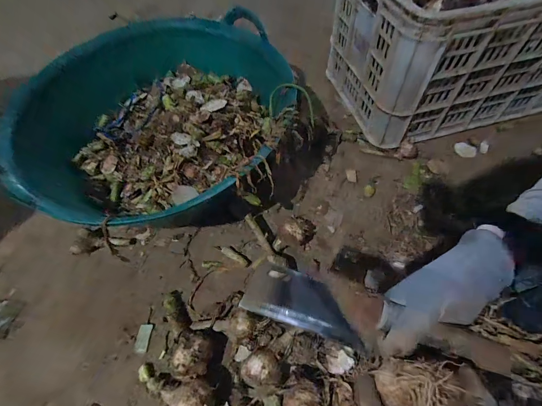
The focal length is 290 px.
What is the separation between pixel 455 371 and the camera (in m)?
0.227

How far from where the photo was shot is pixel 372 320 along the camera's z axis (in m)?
0.264

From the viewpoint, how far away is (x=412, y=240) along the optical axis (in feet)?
1.711

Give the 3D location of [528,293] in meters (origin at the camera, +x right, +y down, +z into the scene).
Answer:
(0.229, 0.081, 0.255)

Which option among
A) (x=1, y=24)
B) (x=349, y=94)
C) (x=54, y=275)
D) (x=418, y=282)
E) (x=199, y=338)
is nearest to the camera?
(x=418, y=282)

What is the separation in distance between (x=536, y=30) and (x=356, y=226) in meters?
0.435

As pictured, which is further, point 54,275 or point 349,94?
point 349,94

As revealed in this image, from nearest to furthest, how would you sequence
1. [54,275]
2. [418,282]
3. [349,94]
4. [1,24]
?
1. [418,282]
2. [54,275]
3. [349,94]
4. [1,24]

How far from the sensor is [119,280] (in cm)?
54.2

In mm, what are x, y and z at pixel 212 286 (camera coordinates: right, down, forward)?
(-109, 154, 530)

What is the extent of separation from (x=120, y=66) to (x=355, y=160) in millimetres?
609

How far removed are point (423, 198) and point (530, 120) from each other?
0.356 metres

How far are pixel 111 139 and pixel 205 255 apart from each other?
351 mm

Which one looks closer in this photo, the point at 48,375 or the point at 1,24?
the point at 48,375

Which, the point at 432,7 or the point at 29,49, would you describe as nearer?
the point at 432,7

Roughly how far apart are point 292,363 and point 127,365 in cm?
27.0

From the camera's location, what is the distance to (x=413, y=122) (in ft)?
1.945

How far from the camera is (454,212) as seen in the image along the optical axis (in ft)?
1.750

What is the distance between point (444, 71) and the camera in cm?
50.0

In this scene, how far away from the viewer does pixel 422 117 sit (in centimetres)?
58.7

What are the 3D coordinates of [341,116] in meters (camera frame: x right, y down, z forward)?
(0.179, -0.218, 0.724)

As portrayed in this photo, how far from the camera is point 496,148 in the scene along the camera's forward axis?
2.183 ft

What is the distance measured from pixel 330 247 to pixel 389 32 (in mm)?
400
